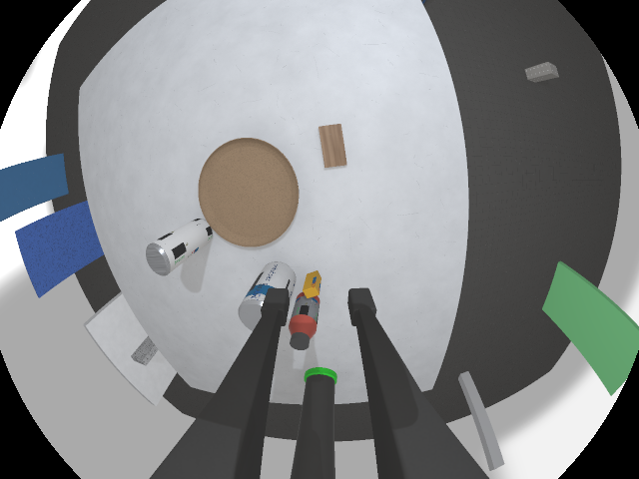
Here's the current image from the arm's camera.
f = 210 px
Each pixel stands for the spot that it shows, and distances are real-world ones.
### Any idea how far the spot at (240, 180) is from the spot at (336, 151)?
Approximately 0.162 meters.

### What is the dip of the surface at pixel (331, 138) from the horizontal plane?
Approximately 0°.

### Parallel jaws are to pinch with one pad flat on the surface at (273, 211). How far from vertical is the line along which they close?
Approximately 0°.

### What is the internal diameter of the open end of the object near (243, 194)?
Approximately 0.180 meters.

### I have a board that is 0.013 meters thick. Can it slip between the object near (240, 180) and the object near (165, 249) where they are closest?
Nope.

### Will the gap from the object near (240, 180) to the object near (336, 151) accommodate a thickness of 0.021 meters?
Yep.

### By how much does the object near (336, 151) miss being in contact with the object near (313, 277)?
Approximately 0.176 meters.

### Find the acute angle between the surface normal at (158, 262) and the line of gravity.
Approximately 0°.

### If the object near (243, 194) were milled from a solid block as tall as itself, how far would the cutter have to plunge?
Approximately 0.012 meters.

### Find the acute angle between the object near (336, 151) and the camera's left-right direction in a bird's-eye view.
Approximately 81°.

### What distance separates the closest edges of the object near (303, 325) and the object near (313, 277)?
Approximately 0.024 meters.

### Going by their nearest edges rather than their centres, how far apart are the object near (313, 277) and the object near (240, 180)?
Approximately 0.085 meters.

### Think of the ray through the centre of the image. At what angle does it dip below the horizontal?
Approximately 69°.

